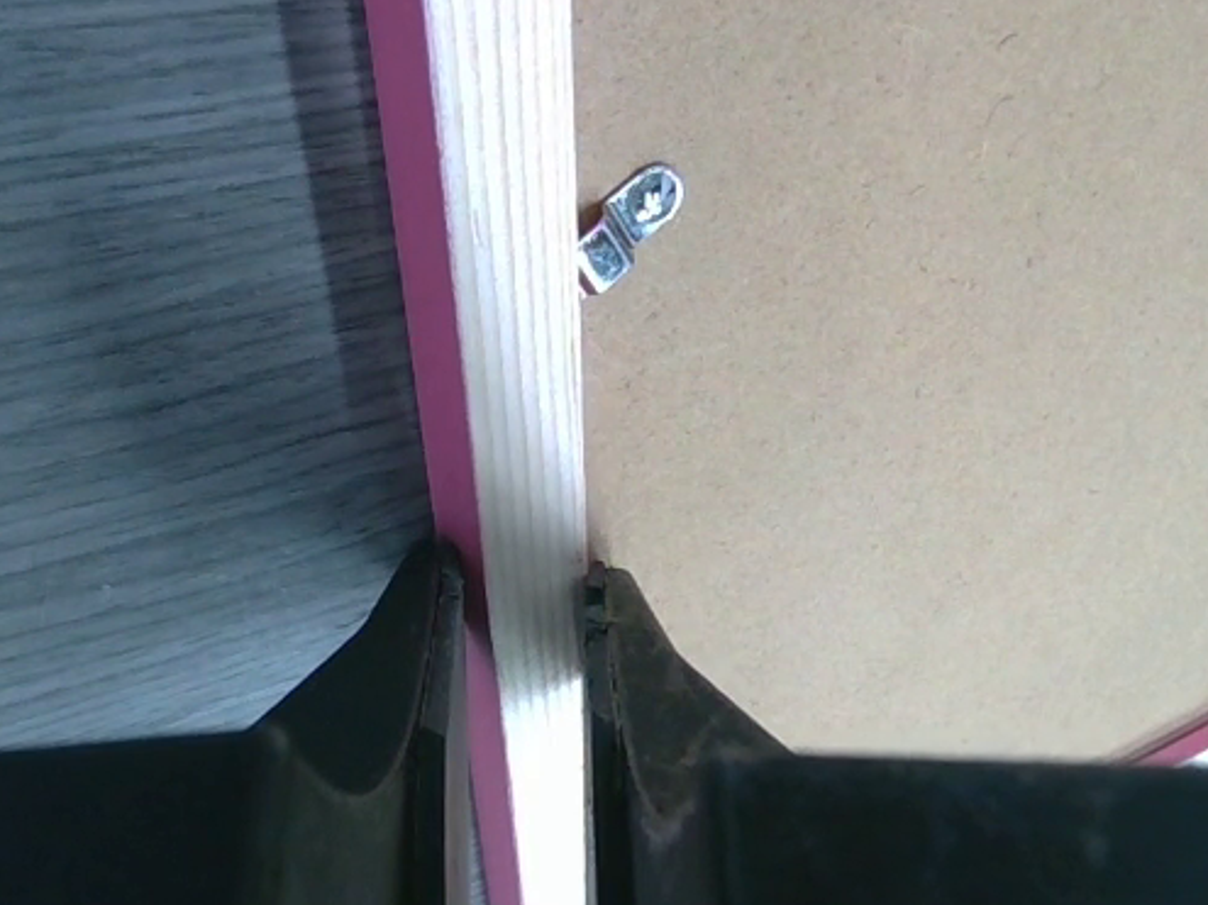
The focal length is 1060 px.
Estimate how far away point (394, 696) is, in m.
0.09
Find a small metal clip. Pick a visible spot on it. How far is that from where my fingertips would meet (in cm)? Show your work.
Where the fingertips would meet: at (536, 586), depth ~ 14.9 cm
Small metal clip: at (640, 208), depth ~ 13.0 cm
Ahead = object depth - fingertip depth = 13.0 - 14.9 = -1.9 cm
Right of the fingertips ~ 1.3 cm
Down from the fingertips ~ -4.9 cm
Straight-line distance = sqrt(ahead**2 + right**2 + down**2) = sqrt((-1.9)**2 + 1.3**2 + (-4.9)**2) = 5.4 cm
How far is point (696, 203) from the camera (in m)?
0.13
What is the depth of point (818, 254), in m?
0.15
